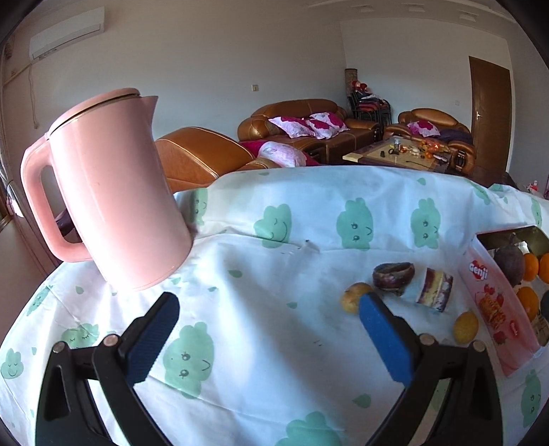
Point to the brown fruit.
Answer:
(350, 296)

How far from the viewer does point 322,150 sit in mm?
2117

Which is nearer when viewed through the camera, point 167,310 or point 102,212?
point 167,310

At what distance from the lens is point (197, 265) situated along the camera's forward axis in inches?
9.18

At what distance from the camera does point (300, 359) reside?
5.26 inches

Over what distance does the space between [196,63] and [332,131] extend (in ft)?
5.935

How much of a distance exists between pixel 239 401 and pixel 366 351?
0.324 ft

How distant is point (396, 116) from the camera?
338.1 centimetres

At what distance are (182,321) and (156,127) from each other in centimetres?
222.1

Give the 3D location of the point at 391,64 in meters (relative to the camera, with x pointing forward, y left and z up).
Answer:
(2.869, -2.260, 3.062)

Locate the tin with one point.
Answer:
(487, 291)

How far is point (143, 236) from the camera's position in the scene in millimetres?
204

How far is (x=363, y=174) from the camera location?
10.00 inches

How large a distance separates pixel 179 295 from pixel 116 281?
9.3 cm

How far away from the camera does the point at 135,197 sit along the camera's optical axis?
0.189 m

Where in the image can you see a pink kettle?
(111,202)

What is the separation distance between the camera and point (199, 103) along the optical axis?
2.003 meters

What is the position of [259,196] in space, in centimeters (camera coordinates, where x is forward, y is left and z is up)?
(26.7, 1.8, 3.3)

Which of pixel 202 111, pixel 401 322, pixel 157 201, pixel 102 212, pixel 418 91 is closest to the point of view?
pixel 401 322

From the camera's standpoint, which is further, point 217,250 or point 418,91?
point 418,91
